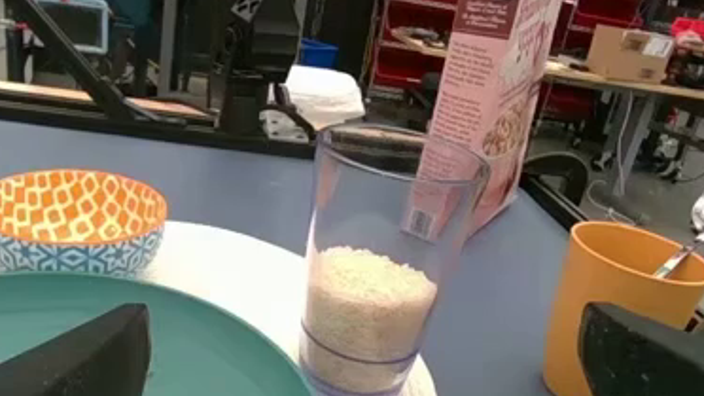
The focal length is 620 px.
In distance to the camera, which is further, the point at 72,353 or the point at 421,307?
the point at 421,307

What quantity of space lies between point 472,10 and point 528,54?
7.8 cm

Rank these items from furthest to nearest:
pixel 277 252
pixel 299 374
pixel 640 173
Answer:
1. pixel 640 173
2. pixel 277 252
3. pixel 299 374

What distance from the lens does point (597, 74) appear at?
3.077 meters

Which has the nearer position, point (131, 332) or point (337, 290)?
point (131, 332)

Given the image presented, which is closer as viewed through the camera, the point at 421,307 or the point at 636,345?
the point at 636,345

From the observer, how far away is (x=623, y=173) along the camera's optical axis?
359.7 cm

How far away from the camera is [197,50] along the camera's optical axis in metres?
2.907

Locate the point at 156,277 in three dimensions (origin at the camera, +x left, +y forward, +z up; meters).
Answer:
(0.137, 0.414, -0.055)

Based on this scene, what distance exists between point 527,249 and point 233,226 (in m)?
0.281

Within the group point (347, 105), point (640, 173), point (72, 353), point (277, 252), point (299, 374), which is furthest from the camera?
point (640, 173)

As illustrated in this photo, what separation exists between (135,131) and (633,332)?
67.1cm

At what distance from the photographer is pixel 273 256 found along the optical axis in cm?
48.0

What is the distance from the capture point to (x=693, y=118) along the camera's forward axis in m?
3.731

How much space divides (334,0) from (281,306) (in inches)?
145.27

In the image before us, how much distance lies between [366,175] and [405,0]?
12.702ft

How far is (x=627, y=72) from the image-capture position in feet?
10.125

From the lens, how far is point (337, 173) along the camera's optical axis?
0.279 m

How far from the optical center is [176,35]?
8.937 feet

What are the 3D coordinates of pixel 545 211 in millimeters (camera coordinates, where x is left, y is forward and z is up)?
(-216, 708, -16)

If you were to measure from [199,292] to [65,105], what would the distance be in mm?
421

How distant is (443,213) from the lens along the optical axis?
0.280 m

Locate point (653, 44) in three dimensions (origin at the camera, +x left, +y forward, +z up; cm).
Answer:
(-142.2, 303.8, 72.3)
